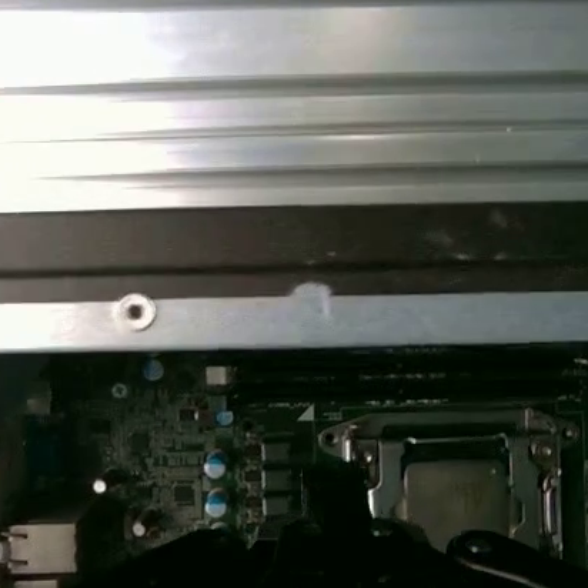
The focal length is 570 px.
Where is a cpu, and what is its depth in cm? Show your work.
Pixel: (458, 493)
Opposite edges: (397, 505), (508, 505)
Size in pixels = 508 − 397 = 111 px
Real size ≈ 4.3 cm
Distance = focal length × real size ÷ size in pixels = 570 × 4.3 ÷ 111 = 22.1 cm
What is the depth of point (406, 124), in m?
0.25
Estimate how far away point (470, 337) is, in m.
0.07
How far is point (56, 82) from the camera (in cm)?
24.6
